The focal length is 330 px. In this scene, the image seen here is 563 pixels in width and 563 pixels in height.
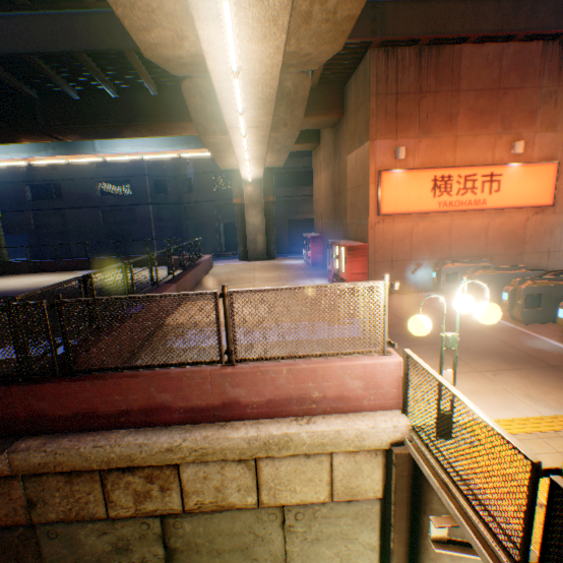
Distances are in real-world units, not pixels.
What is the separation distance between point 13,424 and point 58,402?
2.64ft

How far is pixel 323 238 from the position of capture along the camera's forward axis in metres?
21.3

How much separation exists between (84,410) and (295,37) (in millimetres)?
8004

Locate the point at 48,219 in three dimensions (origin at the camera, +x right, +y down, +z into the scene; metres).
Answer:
(-25.81, -6.89, 34.90)

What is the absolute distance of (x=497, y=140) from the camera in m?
12.6

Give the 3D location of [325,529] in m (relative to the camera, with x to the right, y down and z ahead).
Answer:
(0.73, 4.17, 5.41)

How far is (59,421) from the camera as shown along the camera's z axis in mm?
4879

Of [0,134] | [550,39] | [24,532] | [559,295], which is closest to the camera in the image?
[24,532]

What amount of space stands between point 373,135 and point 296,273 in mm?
8877

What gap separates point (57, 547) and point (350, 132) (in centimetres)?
1577

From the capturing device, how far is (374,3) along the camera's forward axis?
1148cm

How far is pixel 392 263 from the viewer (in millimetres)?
13129

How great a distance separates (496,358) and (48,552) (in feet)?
30.0

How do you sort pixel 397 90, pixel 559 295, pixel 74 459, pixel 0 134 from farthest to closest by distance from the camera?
pixel 0 134
pixel 397 90
pixel 559 295
pixel 74 459

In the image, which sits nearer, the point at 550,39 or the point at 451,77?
the point at 451,77

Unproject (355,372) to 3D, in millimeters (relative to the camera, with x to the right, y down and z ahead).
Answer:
(1141, 1427, 5121)

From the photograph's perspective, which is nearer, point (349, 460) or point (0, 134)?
point (349, 460)

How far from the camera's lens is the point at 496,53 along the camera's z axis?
12027 millimetres

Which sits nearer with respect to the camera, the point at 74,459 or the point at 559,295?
the point at 74,459

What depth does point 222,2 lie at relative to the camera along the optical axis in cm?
457

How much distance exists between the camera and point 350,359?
17.0ft

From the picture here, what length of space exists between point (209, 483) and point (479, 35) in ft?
52.3

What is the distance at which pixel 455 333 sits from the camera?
4406mm
